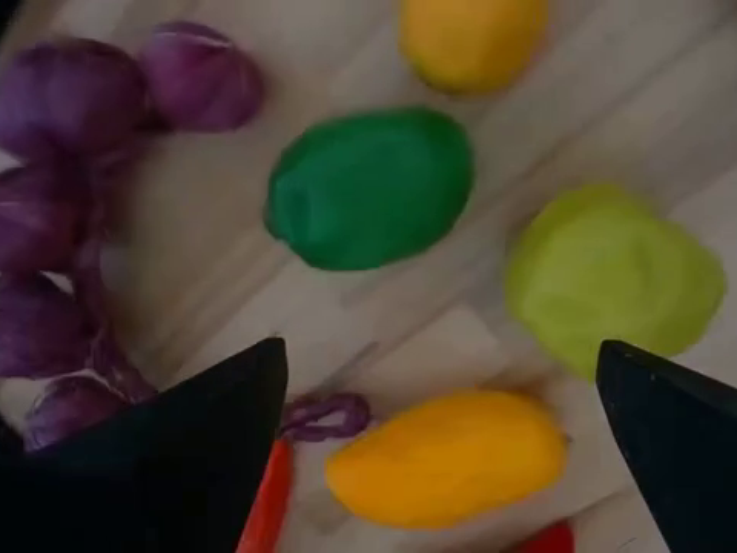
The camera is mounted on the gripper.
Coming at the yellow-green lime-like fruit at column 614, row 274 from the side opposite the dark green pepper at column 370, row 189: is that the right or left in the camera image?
Right.

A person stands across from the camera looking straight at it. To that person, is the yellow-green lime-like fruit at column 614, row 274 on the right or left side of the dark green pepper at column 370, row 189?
Left.

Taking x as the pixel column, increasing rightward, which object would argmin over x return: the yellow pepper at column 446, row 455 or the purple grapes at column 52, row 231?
The purple grapes.

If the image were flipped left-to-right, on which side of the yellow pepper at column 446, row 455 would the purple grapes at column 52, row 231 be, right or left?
Right.

